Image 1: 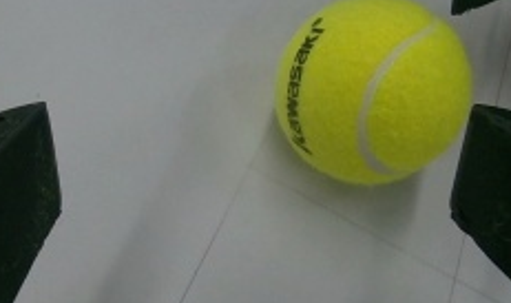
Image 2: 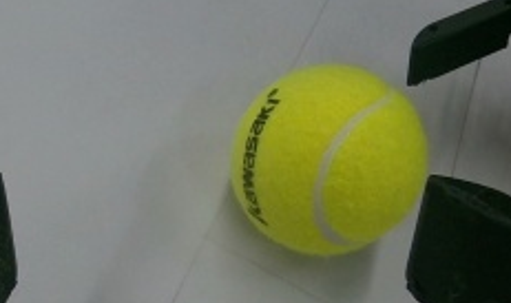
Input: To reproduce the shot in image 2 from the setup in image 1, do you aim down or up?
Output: Up.
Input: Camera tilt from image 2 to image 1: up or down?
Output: Down.
